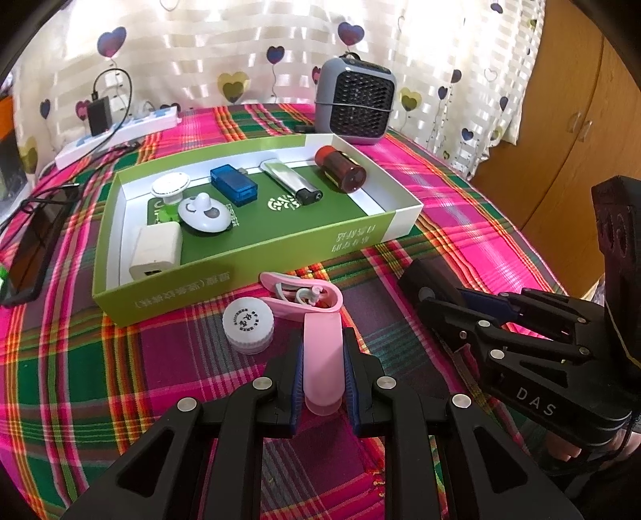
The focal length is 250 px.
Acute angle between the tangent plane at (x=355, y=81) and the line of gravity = 6°
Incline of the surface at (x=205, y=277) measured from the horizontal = 90°
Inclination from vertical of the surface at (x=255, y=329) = 88°
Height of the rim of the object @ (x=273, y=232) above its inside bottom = 34 mm
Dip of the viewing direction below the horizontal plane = 47°
